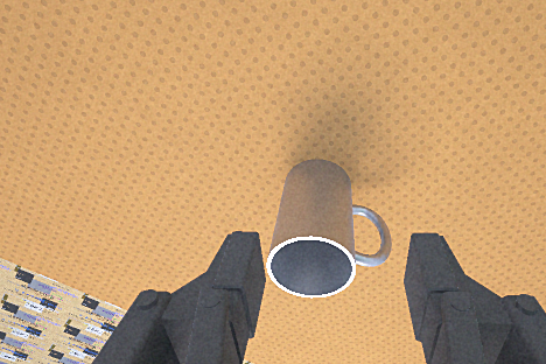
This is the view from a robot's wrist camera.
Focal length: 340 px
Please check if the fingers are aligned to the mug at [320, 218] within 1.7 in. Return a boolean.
False
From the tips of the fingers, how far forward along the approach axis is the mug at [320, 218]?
Estimated 131 mm.
